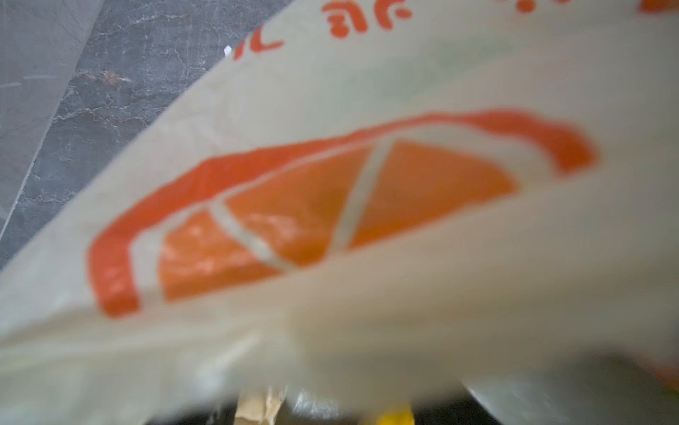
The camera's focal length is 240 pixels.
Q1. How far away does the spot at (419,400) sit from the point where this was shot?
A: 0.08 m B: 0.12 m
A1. A

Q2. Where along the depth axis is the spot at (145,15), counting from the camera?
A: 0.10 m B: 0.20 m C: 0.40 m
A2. B

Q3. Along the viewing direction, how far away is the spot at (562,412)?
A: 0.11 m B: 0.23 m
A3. A

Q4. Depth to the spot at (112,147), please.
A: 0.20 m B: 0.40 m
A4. A

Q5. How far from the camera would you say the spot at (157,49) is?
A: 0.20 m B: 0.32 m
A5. A

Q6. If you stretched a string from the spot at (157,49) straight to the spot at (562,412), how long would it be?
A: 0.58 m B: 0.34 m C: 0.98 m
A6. B

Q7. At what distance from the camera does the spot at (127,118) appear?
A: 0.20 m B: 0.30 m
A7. A

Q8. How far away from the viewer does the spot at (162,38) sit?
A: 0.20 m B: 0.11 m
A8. A

